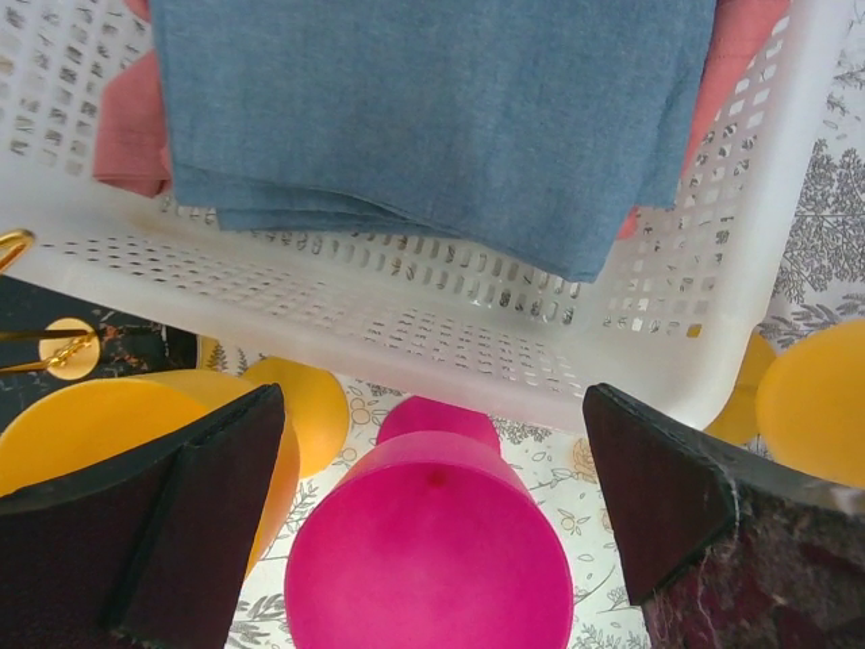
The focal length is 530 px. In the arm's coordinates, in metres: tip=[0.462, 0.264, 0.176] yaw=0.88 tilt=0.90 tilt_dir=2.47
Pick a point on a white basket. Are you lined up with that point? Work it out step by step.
White basket: at (449, 321)
Spot straight below the gripper: (441, 380)
Error right in the picture ≈ 0.003 m
Error up in the picture ≈ 0.027 m
Picture right, in the arm's axes = (cos(yaw), sin(yaw)) = (cos(0.88), sin(0.88)) = (0.637, 0.771)
Picture up, in the arm's axes = (-sin(yaw), cos(yaw)) = (-0.771, 0.637)
Move = error right * picture right + error up * picture up = 0.003 * (0.637, 0.771) + 0.027 * (-0.771, 0.637) = (-0.019, 0.020) m
New position = tip + move = (0.462, 0.264) + (-0.019, 0.020) = (0.443, 0.284) m
Distance to move = sqrt((-0.019)^2 + 0.020^2) = 0.028 m
Lined up (within 0.02 m)? 0.028 >= 0.02, so no
